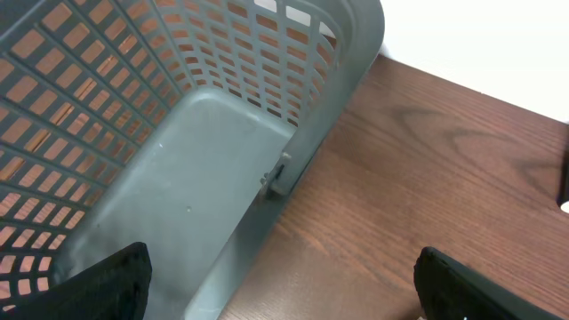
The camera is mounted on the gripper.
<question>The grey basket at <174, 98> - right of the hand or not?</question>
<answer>no</answer>
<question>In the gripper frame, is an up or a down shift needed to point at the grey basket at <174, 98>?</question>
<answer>down</answer>
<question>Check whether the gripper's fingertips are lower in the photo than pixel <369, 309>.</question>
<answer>no</answer>
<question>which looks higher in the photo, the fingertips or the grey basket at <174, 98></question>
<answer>the grey basket at <174, 98></answer>
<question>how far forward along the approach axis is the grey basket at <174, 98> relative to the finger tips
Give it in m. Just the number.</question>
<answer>0.374</answer>
